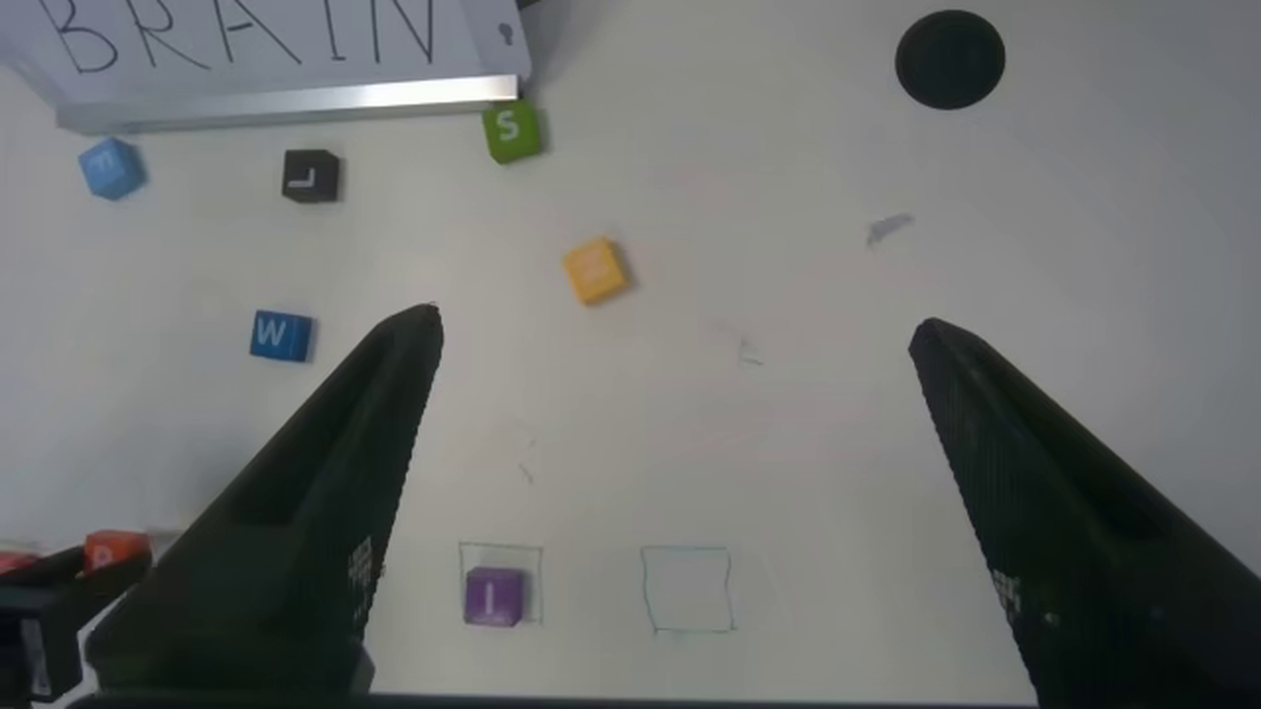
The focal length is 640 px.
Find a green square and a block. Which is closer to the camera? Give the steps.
Green square: at (509, 121), depth ≈ 38.1 cm
Block: at (111, 166), depth ≈ 42.3 cm
Depths: 38.1 < 42.3
Answer: green square
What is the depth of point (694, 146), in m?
0.381
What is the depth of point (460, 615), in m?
0.381
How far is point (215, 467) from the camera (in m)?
0.413
